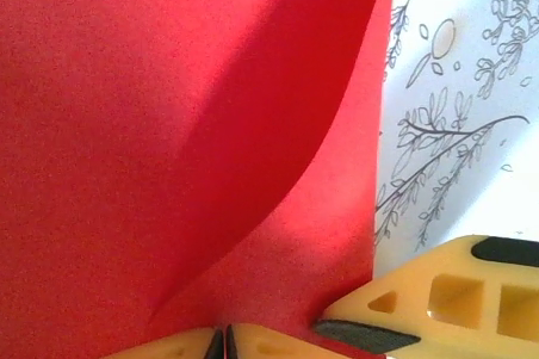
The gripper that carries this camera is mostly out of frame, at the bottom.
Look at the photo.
[request] Does reaching the red sheet seen at (103, 96) mean moving the hand left or right?
[A] left [B] right
[reply] [A] left
[request] Give me the depth of the red sheet seen at (103, 96).
[A] 58 mm [B] 109 mm
[reply] [A] 58 mm
